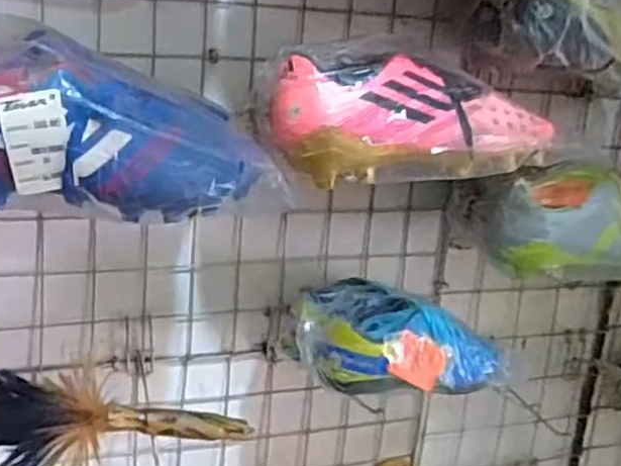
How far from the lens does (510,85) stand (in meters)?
0.807

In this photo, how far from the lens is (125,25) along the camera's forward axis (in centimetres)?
62.3

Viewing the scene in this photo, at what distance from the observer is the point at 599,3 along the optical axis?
2.085 ft

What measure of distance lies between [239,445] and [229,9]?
46.8 centimetres

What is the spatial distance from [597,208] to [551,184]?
4.5cm

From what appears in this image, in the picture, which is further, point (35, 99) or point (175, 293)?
point (175, 293)

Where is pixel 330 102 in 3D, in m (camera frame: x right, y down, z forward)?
(0.014, -0.103, 0.565)

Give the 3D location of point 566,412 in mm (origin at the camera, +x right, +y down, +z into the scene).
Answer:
(330, 233, 1014)

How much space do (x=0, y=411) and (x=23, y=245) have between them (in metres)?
0.167

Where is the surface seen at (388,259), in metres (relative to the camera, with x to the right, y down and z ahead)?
(0.083, 0.028, 0.818)

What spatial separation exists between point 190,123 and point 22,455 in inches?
11.24

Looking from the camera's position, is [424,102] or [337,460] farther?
[337,460]

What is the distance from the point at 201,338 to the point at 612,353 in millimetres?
587

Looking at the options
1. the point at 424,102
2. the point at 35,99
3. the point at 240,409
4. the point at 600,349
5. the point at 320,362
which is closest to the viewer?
the point at 35,99

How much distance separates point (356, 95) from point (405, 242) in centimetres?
28.5

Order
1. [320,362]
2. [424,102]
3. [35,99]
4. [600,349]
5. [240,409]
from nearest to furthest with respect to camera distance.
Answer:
[35,99] < [424,102] < [320,362] < [240,409] < [600,349]

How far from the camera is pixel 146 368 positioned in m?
0.726

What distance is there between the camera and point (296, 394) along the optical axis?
0.814 meters

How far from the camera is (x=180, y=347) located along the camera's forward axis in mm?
738

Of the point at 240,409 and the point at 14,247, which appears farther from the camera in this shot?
the point at 240,409

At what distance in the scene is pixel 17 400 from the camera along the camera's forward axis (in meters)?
0.548

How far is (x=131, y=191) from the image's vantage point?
47.5 centimetres

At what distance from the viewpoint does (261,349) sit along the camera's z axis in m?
0.786
